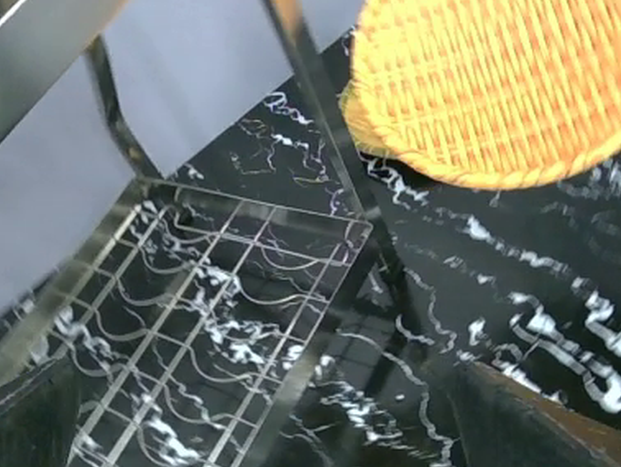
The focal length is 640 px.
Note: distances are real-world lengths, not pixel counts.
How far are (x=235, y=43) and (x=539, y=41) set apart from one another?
44.1 cm

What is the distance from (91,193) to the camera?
0.714 m

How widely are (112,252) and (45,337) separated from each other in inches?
4.58

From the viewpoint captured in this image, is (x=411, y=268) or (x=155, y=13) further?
(x=155, y=13)

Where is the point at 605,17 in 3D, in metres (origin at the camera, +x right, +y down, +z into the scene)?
(0.156, -0.113, 0.357)

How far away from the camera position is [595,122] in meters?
0.341

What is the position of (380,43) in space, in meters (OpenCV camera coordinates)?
(0.042, -0.114, 0.402)

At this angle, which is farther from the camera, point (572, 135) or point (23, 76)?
point (572, 135)

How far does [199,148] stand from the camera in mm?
776

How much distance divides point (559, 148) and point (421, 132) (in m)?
0.075

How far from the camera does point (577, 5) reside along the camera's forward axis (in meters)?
0.366

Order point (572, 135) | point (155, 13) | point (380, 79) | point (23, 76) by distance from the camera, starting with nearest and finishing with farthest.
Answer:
point (23, 76)
point (572, 135)
point (380, 79)
point (155, 13)

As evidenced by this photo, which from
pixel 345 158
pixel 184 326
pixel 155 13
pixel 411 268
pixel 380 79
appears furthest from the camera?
pixel 155 13

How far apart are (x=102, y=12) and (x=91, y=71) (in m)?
0.275

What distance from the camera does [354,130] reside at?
2.224 ft

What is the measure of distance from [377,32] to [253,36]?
0.380 meters

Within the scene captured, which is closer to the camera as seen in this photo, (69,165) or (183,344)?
(183,344)

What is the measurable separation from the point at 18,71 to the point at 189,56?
48.3cm

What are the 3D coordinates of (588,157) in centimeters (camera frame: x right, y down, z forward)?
(13.7, -3.7, 32.7)

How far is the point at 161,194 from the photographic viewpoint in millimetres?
663

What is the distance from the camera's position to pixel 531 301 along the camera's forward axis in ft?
1.667

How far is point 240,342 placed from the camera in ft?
1.879

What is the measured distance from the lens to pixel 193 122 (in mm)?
754
